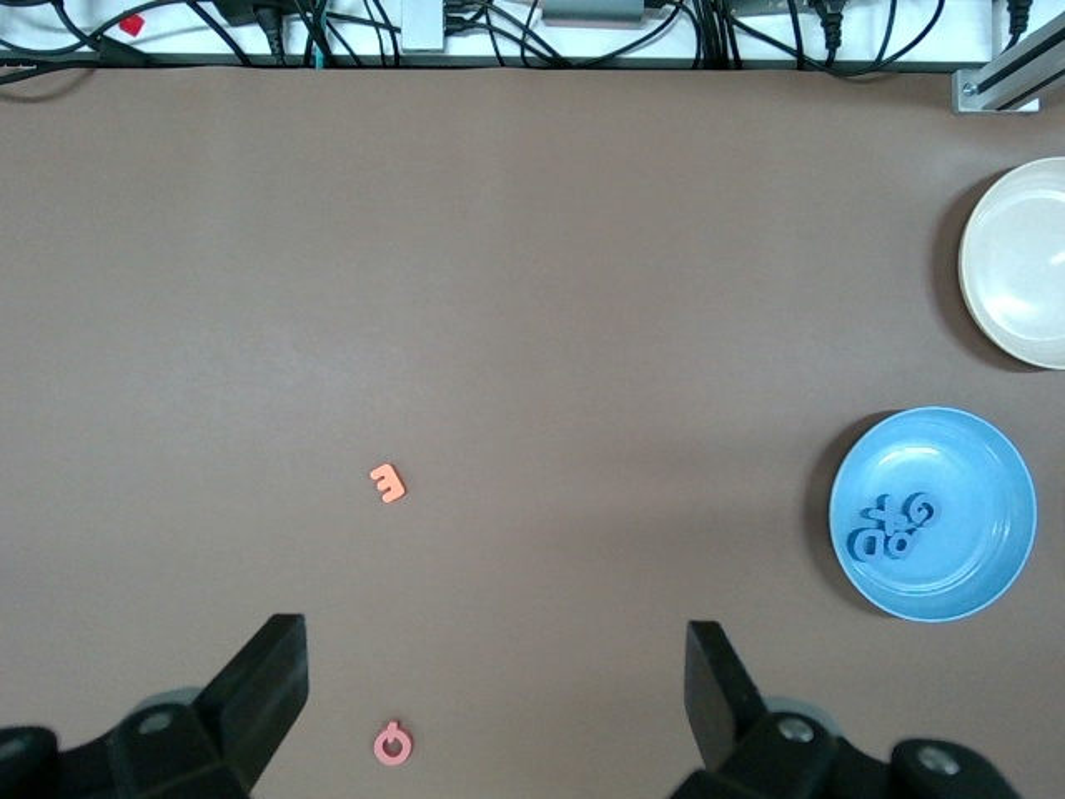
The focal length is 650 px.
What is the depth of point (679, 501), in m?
0.603
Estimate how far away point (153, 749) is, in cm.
9.8
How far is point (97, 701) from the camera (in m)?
0.571
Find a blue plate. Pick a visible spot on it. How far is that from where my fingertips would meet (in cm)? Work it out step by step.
Where the fingertips would meet: at (497, 650), depth ≈ 16.4 cm
Blue plate: at (934, 491), depth ≈ 61.0 cm
Forward = object depth − fingertip depth = 61.0 − 16.4 = 44.6 cm
Right of the fingertips ≈ 38.8 cm
Down from the fingertips ≈ 1.9 cm
Distance = √(forward² + right² + down²) = √(44.6² + 38.8² + 1.9²) = 59.1 cm
